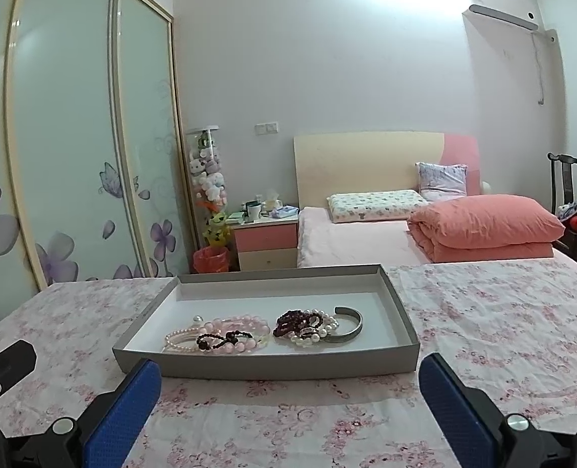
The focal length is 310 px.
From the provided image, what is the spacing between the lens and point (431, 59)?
2.05 m

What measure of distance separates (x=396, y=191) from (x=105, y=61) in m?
2.09

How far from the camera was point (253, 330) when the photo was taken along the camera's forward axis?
36.6 centimetres

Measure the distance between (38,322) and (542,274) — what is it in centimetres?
92.8

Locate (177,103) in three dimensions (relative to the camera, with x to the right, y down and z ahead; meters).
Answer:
(-0.880, -1.061, 2.228)

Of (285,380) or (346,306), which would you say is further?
(346,306)

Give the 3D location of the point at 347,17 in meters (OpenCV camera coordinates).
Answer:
(0.455, -1.748, 2.008)

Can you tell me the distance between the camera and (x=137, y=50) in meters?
1.60

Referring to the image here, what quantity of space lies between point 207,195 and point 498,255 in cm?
189.3

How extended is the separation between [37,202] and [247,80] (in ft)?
5.85

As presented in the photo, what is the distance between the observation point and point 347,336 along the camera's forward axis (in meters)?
0.33

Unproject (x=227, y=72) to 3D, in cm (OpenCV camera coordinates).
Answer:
(-47.2, -128.4, 218.1)

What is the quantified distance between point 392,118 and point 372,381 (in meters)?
2.32

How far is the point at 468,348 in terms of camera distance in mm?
283

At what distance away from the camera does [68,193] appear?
109.8cm

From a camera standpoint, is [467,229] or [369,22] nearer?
[467,229]

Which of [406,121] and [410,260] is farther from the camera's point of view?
[406,121]

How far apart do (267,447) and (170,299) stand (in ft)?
1.00

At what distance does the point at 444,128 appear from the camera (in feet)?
7.18

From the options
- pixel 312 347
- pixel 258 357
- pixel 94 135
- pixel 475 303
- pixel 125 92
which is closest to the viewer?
pixel 258 357

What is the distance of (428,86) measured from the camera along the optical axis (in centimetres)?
211.2

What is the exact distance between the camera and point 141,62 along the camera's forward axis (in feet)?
5.46

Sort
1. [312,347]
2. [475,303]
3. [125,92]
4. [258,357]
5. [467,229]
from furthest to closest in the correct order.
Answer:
[125,92]
[467,229]
[475,303]
[312,347]
[258,357]
